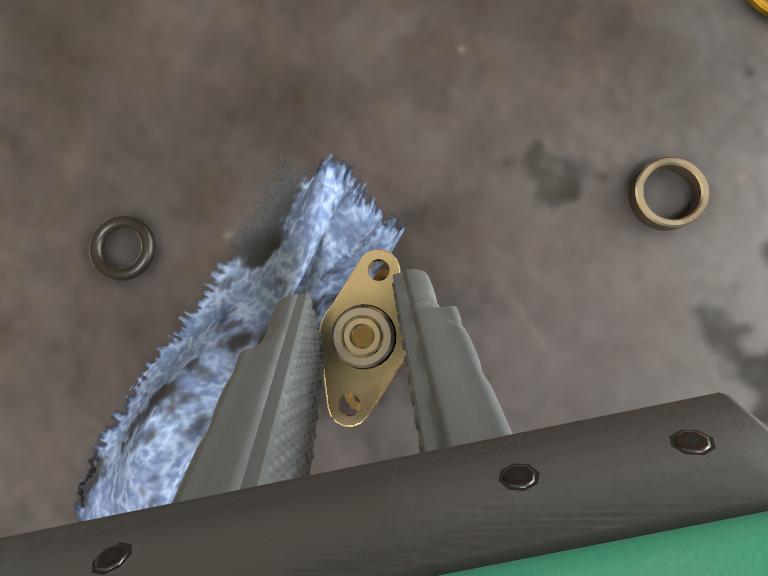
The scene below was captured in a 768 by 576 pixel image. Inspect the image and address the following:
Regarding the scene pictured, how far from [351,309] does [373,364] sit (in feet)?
0.064

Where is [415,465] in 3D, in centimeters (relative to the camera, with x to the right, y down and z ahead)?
(0.4, 2.3, 7.2)

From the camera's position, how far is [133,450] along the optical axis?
0.215 m

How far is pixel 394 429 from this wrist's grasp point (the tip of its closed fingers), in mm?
74

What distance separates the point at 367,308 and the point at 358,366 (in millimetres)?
19

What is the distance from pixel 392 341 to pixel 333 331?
0.020 meters

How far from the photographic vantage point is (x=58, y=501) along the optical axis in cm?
24.1

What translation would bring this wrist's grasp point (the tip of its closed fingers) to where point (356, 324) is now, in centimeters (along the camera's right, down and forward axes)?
(0.0, 0.3, -0.2)

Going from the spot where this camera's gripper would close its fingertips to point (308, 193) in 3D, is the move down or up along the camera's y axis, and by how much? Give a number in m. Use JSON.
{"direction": "up", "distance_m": 0.049}

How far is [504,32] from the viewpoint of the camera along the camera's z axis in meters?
0.254

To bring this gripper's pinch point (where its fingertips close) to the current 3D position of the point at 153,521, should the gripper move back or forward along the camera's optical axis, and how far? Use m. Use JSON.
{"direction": "back", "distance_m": 0.113}

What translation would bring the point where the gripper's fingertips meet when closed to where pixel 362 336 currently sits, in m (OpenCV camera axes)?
(0.001, 0.007, 0.000)

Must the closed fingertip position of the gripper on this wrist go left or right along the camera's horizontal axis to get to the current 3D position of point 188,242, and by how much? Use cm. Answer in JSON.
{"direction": "left", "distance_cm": 8.0}

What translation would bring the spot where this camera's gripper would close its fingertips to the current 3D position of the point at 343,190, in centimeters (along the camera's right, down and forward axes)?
(-0.8, -5.0, 4.8)

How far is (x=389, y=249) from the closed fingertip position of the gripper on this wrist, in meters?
0.050

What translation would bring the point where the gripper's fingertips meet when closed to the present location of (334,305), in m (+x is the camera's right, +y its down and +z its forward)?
(-0.008, -0.003, 0.006)

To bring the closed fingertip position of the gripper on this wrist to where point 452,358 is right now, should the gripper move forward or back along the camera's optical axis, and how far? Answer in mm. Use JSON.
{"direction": "back", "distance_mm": 67}

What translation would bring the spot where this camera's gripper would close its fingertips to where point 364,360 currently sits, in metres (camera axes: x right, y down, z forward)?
(0.002, 0.015, -0.003)

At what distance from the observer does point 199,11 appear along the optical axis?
0.263m

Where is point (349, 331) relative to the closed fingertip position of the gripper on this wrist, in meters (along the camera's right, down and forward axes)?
(-0.003, 0.005, -0.003)
